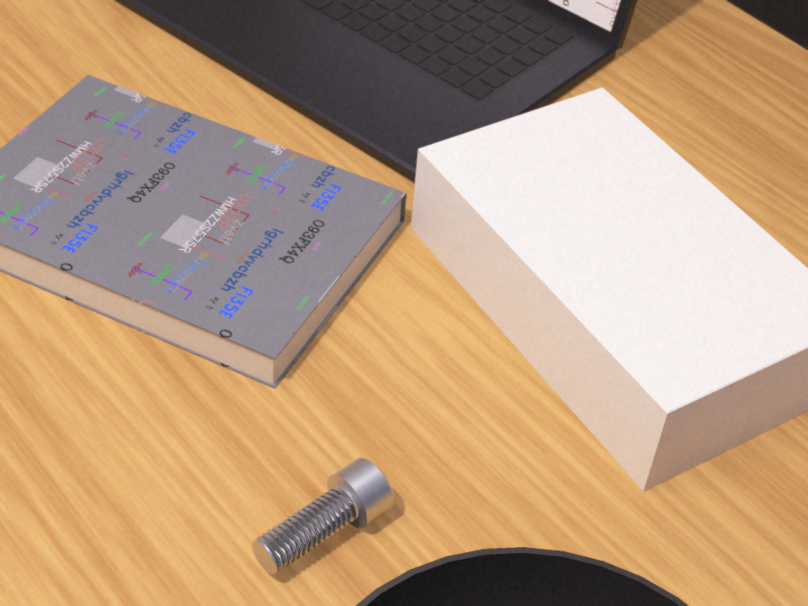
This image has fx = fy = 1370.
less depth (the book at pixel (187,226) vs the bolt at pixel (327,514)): bolt
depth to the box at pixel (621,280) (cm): 74.3
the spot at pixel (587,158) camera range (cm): 81.6
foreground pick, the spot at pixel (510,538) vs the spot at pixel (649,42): spot at pixel (510,538)
